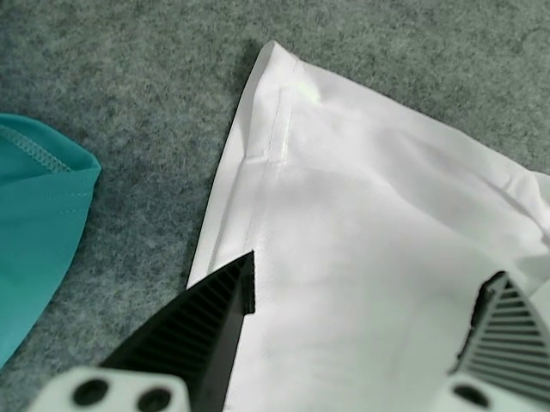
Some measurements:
How far off is the spot at pixel (x=235, y=370) from whoever took this picture in centimeters? Use a full sentence.
Measured from the camera, the spot at pixel (x=235, y=370) is 16.4 cm away.

What's the length of the vector from the spot at pixel (x=207, y=330) to the spot at pixel (x=235, y=370) in centimeters? Use a full sentence.
The straight-line distance between the spot at pixel (x=207, y=330) and the spot at pixel (x=235, y=370) is 7.9 cm.

Please report the distance between the lens and the spot at pixel (x=181, y=286). Use centimeters. Use a full sentence.
Along the camera's viewing axis, the spot at pixel (x=181, y=286) is 16.7 cm out.

Are the camera and the spot at pixel (x=318, y=32) separated by more than 30 cm? Return a boolean.
False

